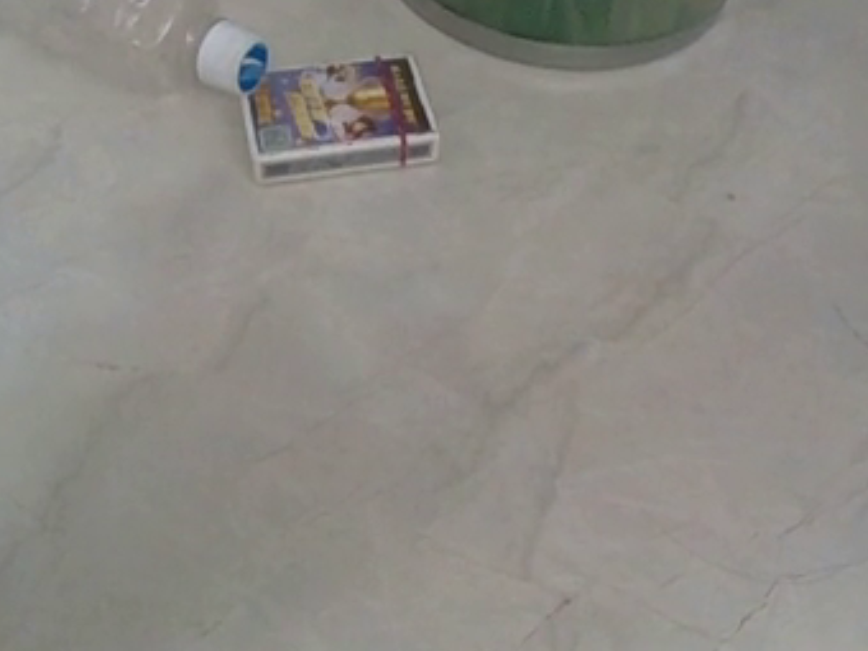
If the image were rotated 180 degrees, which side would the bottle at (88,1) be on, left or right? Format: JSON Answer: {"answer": "right"}
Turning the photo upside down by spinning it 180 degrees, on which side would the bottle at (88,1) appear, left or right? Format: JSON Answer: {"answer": "right"}
